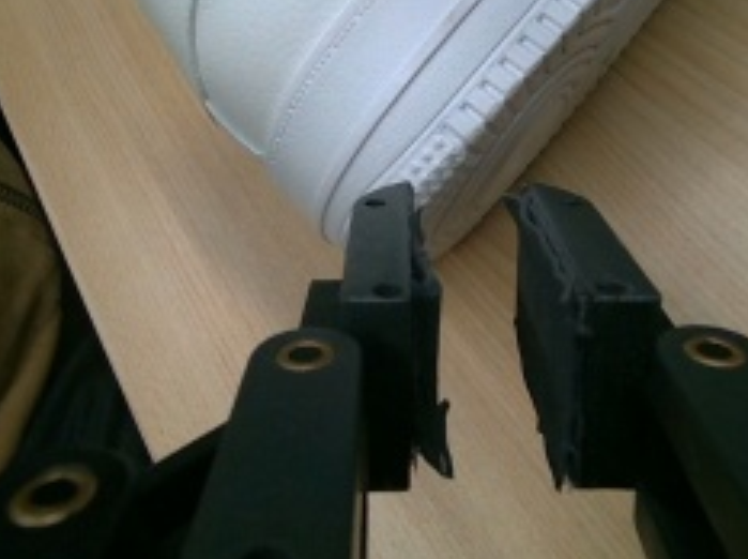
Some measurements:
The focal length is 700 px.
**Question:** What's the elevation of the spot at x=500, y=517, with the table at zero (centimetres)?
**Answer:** 0.0 cm.

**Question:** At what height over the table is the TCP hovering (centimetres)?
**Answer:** 7.6 cm.

